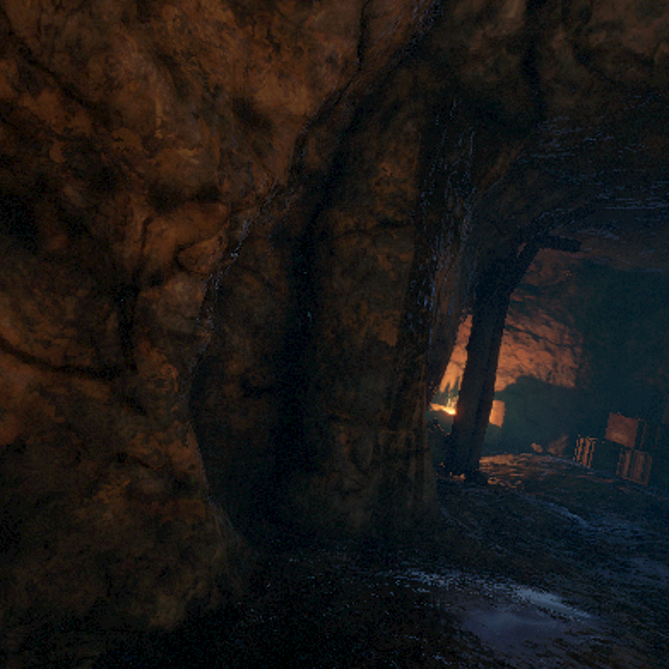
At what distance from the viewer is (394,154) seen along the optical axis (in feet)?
17.6

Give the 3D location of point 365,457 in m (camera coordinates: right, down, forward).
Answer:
(0.27, 1.20, 5.37)

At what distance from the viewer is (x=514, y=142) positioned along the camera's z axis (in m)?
6.43

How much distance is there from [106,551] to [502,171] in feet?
18.6

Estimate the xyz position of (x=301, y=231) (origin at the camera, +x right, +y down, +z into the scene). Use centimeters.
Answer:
(-36, -105, 562)

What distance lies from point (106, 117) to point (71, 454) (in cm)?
208

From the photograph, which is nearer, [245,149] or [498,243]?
[245,149]

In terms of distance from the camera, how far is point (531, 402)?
555 inches

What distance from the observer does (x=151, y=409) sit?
3.49m

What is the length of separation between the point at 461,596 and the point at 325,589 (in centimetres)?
99

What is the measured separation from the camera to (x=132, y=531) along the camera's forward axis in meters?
3.10

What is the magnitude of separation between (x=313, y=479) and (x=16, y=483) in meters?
2.83

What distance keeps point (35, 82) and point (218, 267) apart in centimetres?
177

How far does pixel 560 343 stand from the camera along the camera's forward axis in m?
13.9

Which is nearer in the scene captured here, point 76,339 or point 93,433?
point 93,433

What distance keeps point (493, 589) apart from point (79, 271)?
3.94m

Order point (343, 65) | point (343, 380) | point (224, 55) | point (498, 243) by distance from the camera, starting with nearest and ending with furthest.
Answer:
point (224, 55) < point (343, 65) < point (343, 380) < point (498, 243)

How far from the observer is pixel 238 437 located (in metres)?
5.32

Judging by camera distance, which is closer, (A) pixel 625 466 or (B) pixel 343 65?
(B) pixel 343 65

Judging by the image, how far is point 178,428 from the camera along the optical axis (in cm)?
363

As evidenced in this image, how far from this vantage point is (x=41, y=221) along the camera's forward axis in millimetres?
3680

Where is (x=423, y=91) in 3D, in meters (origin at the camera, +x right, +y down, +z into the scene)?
(0.80, -2.27, 5.31)

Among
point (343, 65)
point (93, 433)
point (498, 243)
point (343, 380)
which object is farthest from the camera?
point (498, 243)
